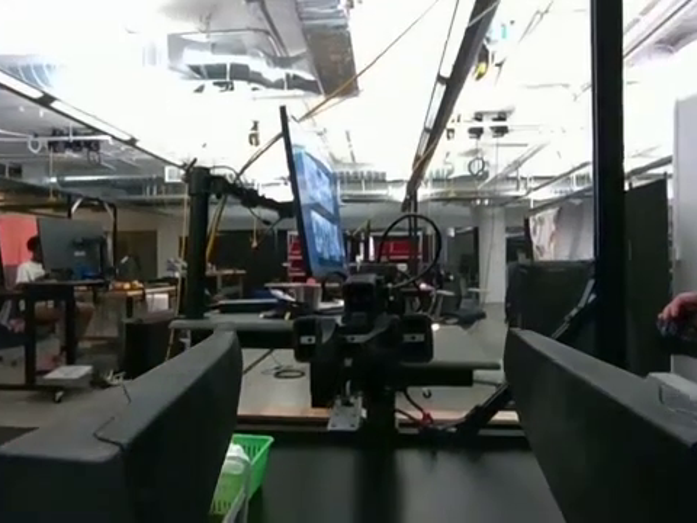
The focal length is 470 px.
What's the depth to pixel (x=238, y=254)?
It's about 4.87 metres away.
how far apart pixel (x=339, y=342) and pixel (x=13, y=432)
Somewhere around 3.45 metres.
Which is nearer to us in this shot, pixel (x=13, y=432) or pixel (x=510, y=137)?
It looks like pixel (x=13, y=432) is nearer.
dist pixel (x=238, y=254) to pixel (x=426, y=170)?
Around 2.25 metres.
